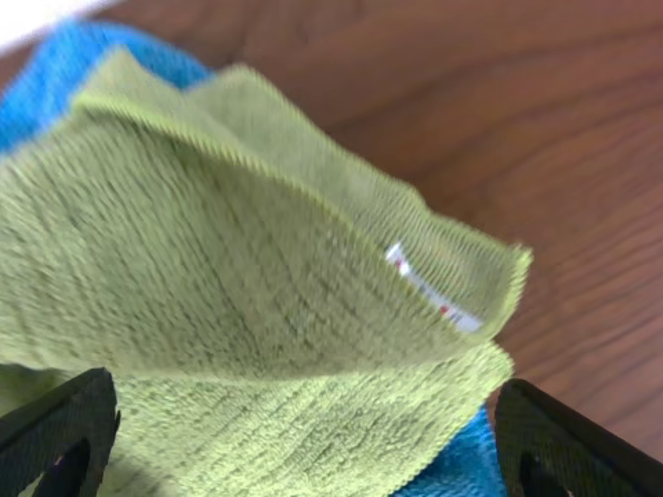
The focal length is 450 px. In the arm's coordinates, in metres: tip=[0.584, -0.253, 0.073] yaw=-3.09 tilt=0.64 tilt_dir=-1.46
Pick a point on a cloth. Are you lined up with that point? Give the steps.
Cloth: at (171, 235)
Going straight down, the gripper lands at: (311, 389)
Gap right in the image ≈ -0.041 m
Gap up in the image ≈ 0.045 m
Image right, in the arm's axes = (cos(yaw), sin(yaw)) = (cos(-3.09), sin(-3.09)) = (-0.999, -0.052)
Image up, in the arm's axes = (-sin(yaw), cos(yaw)) = (0.052, -0.999)
Move = gap right × image right + gap up × image up = -0.041 × (-0.999, -0.052) + 0.045 × (0.052, -0.999) = (0.043, -0.043) m
New position = tip + move = (0.584, -0.253) + (0.043, -0.043) = (0.627, -0.296) m
Distance to move = √(0.043² + (-0.043)²) = 0.061 m
Lined up (within 0.02 m)? 0.061 ≥ 0.02, so no
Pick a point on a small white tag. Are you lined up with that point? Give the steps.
Small white tag: at (466, 322)
Going straight down, the gripper lands at: (311, 389)
Gap right in the image ≈ 0.047 m
Gap up in the image ≈ 0.021 m
Image right, in the arm's axes = (cos(yaw), sin(yaw)) = (cos(-3.09), sin(-3.09)) = (-0.999, -0.052)
Image up, in the arm's axes = (-sin(yaw), cos(yaw)) = (0.052, -0.999)
Move = gap right × image right + gap up × image up = 0.047 × (-0.999, -0.052) + 0.021 × (0.052, -0.999) = (-0.046, -0.023) m
New position = tip + move = (0.584, -0.253) + (-0.046, -0.023) = (0.538, -0.276) m
Distance to move = √((-0.046)² + (-0.023)²) = 0.051 m
Lined up (within 0.02 m)? 0.051 ≥ 0.02, so no
